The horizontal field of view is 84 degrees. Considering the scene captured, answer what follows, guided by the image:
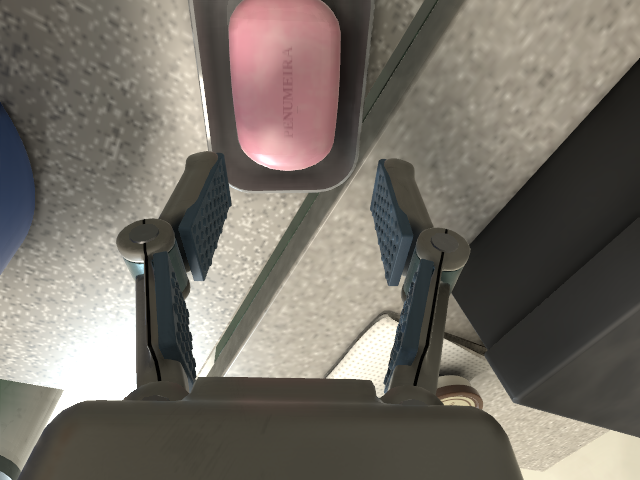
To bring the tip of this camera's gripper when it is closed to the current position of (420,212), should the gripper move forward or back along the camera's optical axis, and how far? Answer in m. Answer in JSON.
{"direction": "back", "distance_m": 0.022}

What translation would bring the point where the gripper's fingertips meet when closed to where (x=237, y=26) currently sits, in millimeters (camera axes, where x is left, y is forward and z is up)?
(31, 28, 82)

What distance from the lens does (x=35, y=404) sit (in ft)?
1.782

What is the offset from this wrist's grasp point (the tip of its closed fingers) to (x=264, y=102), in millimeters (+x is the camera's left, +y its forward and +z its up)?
(21, 44, 54)

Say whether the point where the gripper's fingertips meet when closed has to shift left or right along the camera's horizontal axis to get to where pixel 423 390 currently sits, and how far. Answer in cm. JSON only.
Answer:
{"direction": "right", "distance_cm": 2.8}

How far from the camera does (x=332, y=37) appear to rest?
16.8cm

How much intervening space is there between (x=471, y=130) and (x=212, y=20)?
17.4cm

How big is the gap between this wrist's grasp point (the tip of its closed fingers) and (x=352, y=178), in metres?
0.124

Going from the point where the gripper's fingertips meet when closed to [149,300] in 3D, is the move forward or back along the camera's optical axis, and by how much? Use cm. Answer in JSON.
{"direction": "back", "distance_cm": 5.1}

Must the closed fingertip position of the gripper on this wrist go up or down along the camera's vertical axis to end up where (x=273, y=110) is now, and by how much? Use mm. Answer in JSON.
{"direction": "up", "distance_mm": 51}

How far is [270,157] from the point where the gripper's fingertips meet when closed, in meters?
0.071

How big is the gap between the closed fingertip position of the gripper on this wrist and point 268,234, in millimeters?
138

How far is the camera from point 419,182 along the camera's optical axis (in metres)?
0.261

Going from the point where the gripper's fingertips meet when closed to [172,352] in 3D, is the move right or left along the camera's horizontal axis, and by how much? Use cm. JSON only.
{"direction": "left", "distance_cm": 2.5}

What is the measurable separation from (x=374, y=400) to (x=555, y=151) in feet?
0.899

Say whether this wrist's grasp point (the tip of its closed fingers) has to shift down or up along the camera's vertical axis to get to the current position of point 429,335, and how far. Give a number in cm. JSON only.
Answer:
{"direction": "down", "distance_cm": 3.7}

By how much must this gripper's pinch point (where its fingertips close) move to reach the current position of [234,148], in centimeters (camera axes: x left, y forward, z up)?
(4.6, 8.6, 4.1)

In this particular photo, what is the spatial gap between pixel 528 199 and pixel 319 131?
175 millimetres

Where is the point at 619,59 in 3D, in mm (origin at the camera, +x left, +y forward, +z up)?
(-193, 230, 117)

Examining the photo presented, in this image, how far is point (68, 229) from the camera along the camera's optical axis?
24.5 centimetres
